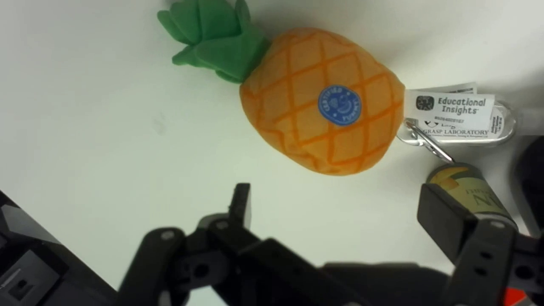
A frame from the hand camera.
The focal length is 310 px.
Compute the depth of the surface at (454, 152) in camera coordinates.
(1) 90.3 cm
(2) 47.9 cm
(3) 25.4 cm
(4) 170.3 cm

(3) 25.4 cm

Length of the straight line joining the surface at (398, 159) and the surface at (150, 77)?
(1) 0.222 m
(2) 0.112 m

(1) 0.222 m

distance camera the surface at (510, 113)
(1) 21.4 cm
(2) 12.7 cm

(1) 21.4 cm

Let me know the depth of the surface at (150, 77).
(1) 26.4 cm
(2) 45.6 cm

(1) 26.4 cm

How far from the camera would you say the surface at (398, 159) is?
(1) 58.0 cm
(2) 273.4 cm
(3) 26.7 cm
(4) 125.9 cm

(3) 26.7 cm

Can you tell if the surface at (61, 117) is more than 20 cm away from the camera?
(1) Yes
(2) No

(1) Yes

